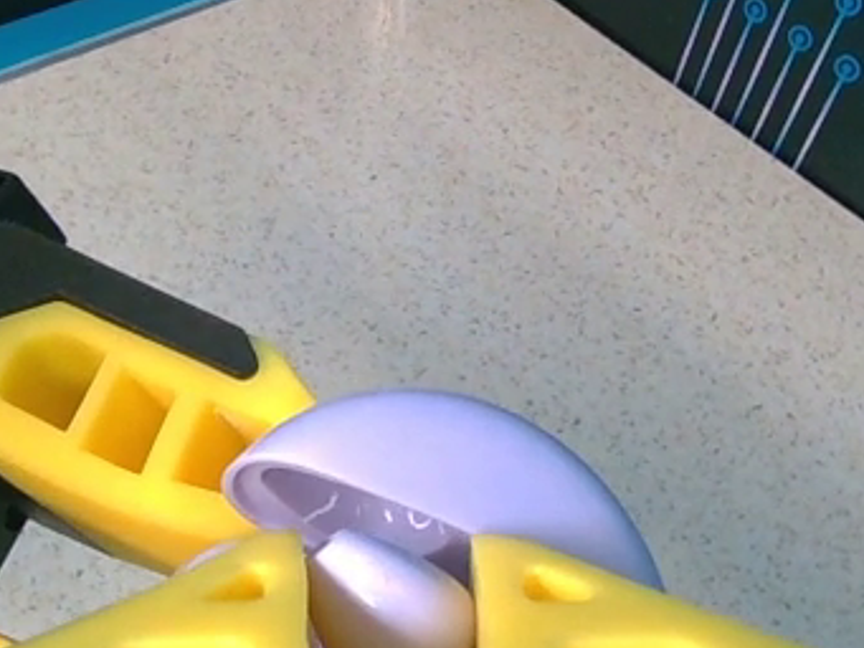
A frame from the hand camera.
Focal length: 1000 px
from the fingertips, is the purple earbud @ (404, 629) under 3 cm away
Yes.
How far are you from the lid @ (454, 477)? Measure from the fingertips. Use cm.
1.2 cm.
